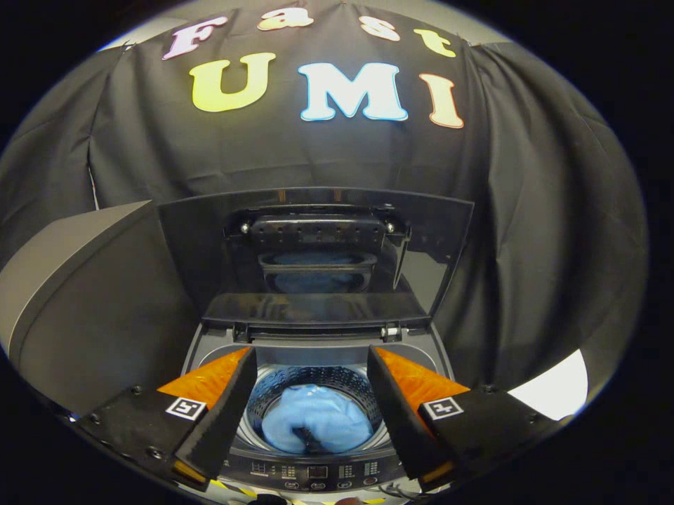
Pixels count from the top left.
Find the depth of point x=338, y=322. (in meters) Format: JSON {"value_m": 0.325}
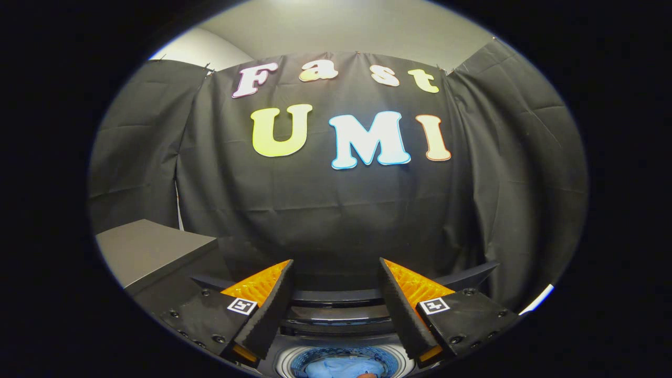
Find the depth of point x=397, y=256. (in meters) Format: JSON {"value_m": 0.744}
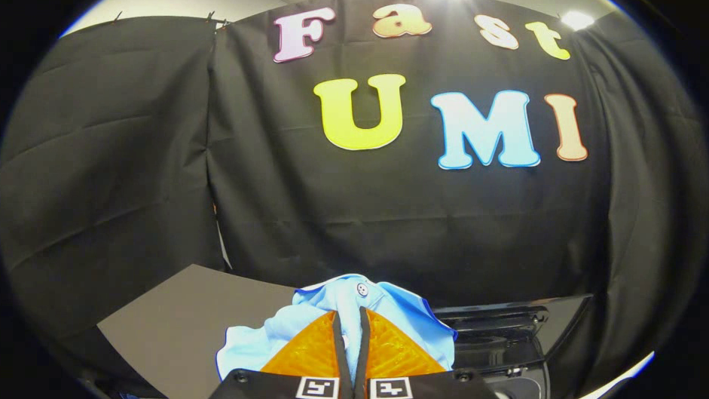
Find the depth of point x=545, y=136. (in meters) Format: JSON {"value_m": 0.645}
